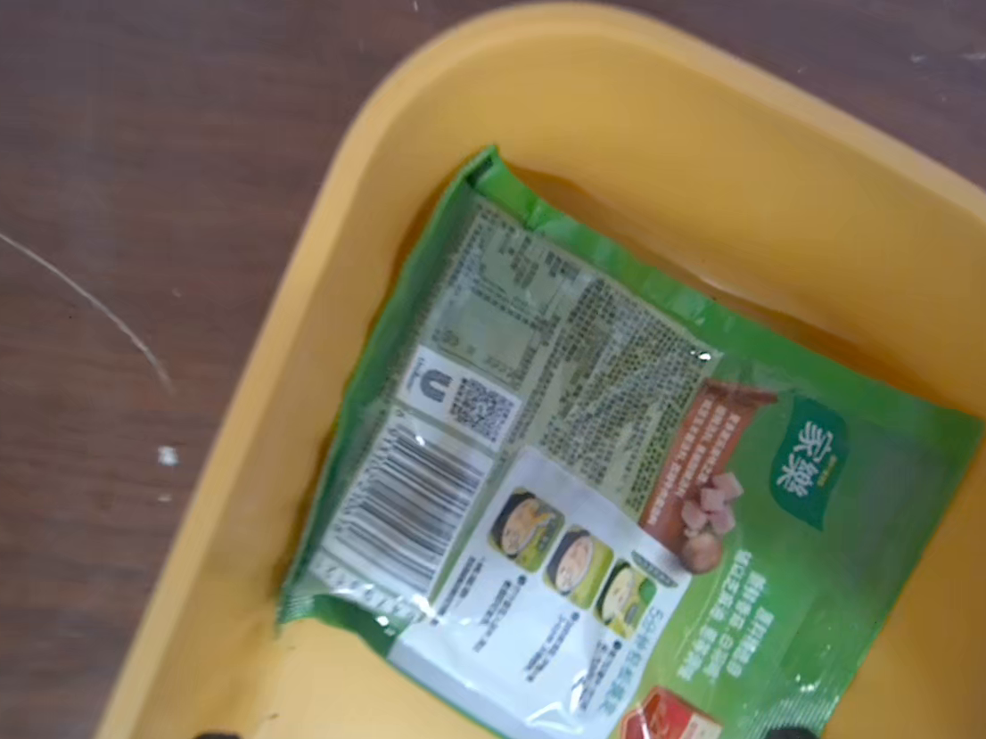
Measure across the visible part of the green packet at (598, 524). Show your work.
Real span: about 12.9 cm
Edge pixels: (486, 726), (720, 306)
Span in pixels = sqrt((720 - 486)^2 + (726 - 306)^2) = 481 px
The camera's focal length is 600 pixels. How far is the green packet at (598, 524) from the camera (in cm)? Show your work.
Distance from the camera = focal length * real span / span in pixels = 600 * 12.9 / 481 = 16.1 cm
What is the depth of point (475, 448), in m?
0.165
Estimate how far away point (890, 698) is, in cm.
15.7
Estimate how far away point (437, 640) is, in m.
0.167
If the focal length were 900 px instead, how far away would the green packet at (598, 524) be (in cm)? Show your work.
Distance from the camera = focal length * real span / span in pixels = 900 * 12.9 / 481 = 24.1 cm
